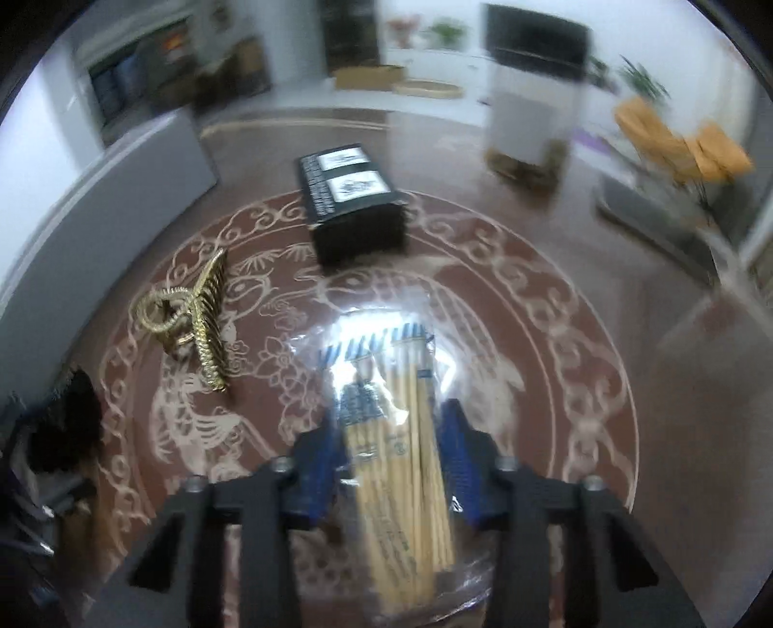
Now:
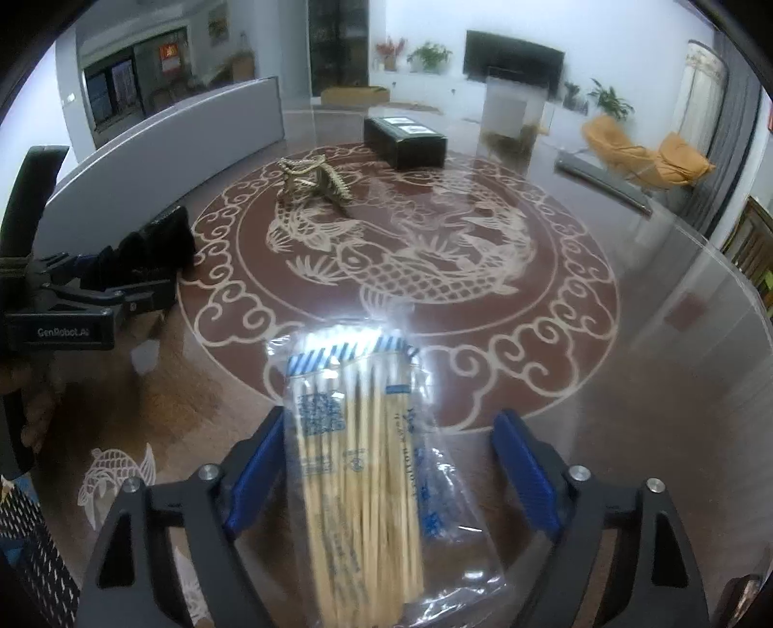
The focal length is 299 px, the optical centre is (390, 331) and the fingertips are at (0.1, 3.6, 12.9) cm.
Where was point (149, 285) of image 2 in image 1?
[68, 491]
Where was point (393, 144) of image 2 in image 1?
[309, 227]
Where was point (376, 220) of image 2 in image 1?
[261, 418]
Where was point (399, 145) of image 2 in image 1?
[315, 233]
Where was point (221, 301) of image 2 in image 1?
[125, 513]
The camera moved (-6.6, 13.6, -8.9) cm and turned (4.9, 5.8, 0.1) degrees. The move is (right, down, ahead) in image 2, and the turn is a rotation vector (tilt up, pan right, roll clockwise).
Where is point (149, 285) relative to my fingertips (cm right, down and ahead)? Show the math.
Match in image 1: (68, 491)
Lens distortion: too large to triangulate
Depth by eye ≈ 13.6 cm
Right of the camera ≈ -14.7 cm
Down from the camera ≈ -2.8 cm
Offset = (right, down, depth) − fingertips = (-14.7, -2.8, 13.6) − (0.1, 3.6, 12.9) = (-14.8, -6.4, 0.7) cm
Between the fingers? no
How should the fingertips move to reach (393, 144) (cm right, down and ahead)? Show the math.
Match in image 1: (309, 227)
Lens distortion: noticeable, but triangulation still works here
Without the rotation = (309, 227) rotated by (-4.9, -5.8, -0.1) degrees = (278, 252)
Disparity in x = 278 − 393 = -115 px
Pixels from centre = 278 − 390 = -112 px
Depth = (focal length × move right − pixels from centre × move ahead) / disparity = (299 × (-6.6) − (-112) × (-8.9)) / (-115) = (-1973.4 − 996.8) / (-115) = -2970.2 / (-115) = 25.8 cm
Right of the camera ≈ 0.2 cm
Down from the camera ≈ -18.8 cm
Offset = (right, down, depth) − fingertips = (0.2, -18.8, 25.8) − (0.1, 3.6, 12.9) = (0.1, -22.4, 12.9) cm
Between the fingers? no
